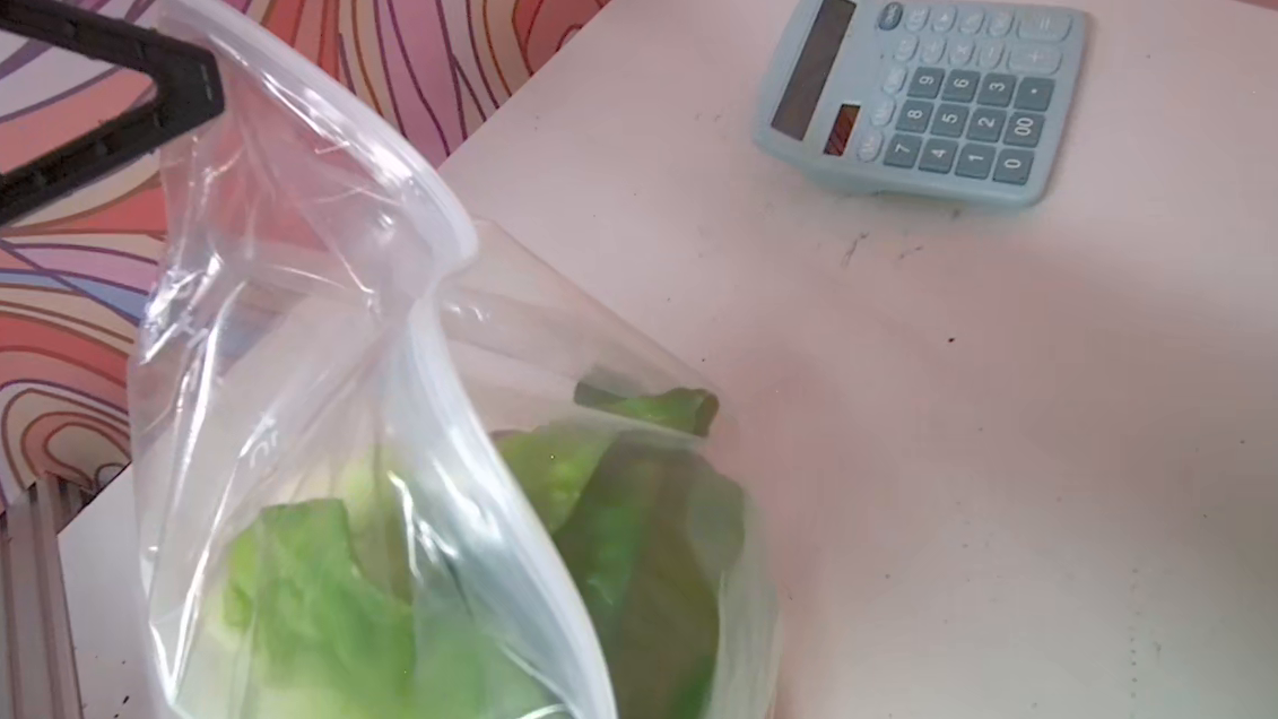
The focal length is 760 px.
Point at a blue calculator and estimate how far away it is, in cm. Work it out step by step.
Location: (918, 94)
Endpoints: (766, 72), (1068, 114)
Size in the image = √((1068 - 766)² + (114 - 72)²) = 305 px
Real size ≈ 14.9 cm
Depth = focal length × real size / size in the image = 760 × 14.9 / 305 = 37.1 cm
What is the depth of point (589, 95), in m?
0.54
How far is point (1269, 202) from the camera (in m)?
0.32
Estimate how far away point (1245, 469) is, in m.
0.28
